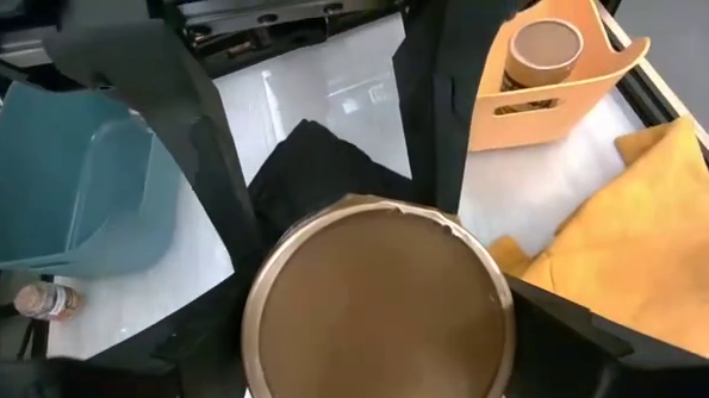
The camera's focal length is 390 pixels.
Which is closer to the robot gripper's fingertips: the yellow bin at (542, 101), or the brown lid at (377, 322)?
brown lid
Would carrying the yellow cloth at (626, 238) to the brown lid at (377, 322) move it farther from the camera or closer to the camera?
closer
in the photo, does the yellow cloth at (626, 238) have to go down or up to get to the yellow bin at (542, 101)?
up
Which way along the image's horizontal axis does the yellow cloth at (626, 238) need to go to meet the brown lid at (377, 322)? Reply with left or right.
left
